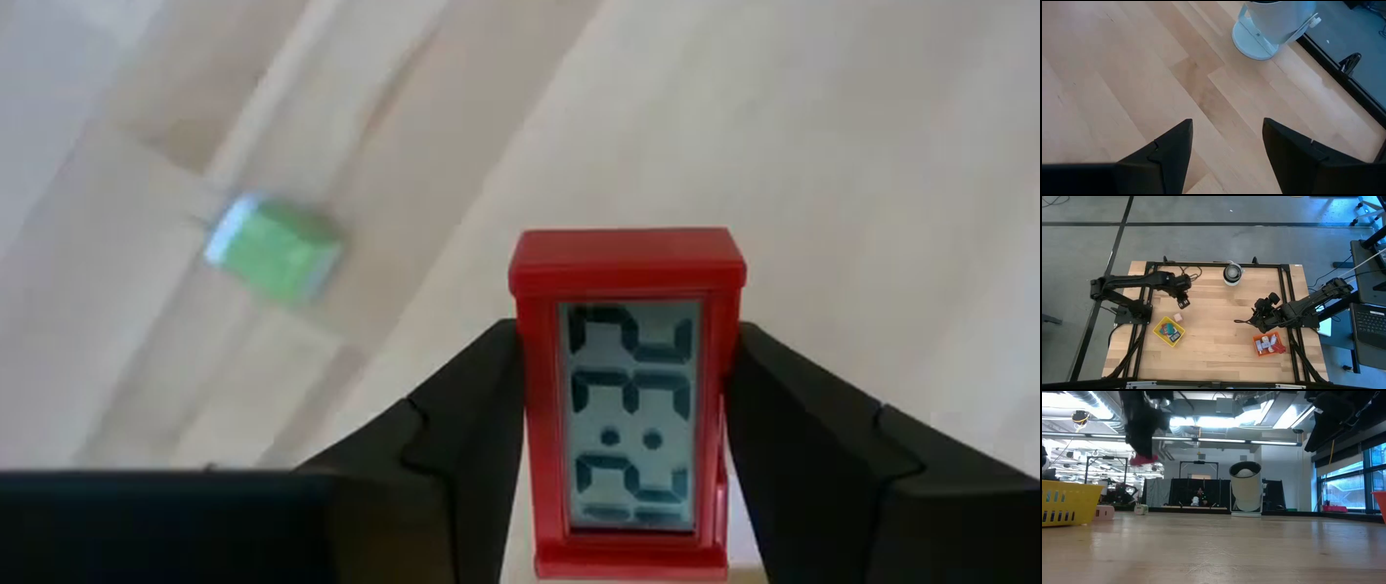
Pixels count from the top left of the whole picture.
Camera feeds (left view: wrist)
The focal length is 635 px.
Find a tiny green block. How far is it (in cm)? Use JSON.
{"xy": [275, 249], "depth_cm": 21.5}
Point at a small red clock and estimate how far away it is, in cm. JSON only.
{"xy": [627, 407], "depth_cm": 9.7}
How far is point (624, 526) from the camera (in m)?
0.104
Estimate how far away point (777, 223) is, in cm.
24.8
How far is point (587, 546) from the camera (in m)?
0.103
